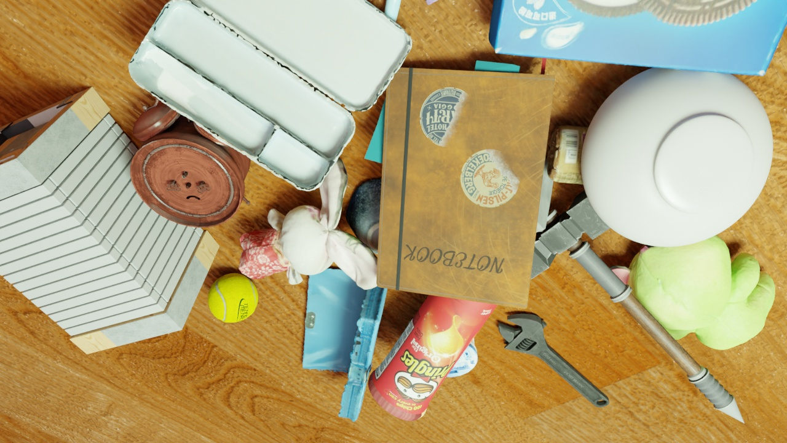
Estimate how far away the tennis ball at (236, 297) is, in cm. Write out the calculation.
Edges: (208, 297), (258, 297)
Physical span across the line of sight ~ 6.8 cm
Span in the image = 258 - 208 = 50 px
Focal length ~ 560 px
Distance from the camera = focal length * physical span / span in the image = 560 * 6.8 / 50 = 76.2 cm
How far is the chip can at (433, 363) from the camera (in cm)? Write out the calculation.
Edges: (464, 300), (388, 412)
Physical span across the line of sight ~ 17.3 cm
Span in the image = sqrt((464 - 388)**2 + (412 - 300)**2) = 135 px
Distance from the camera = focal length * physical span / span in the image = 560 * 17.3 / 135 = 71.8 cm
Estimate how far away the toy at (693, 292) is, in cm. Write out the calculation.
Edges: (628, 282), (774, 282)
Physical span across the line of sight ~ 17.6 cm
Span in the image = 774 - 628 = 146 px
Distance from the camera = focal length * physical span / span in the image = 560 * 17.6 / 146 = 67.5 cm
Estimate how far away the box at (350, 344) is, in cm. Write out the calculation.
Edges: (376, 287), (349, 419)
Physical span across the line of sight ~ 19.1 cm
Span in the image = sqrt((376 - 349)**2 + (419 - 287)**2) = 135 px
Distance from the camera = focal length * physical span / span in the image = 560 * 19.1 / 135 = 79.2 cm
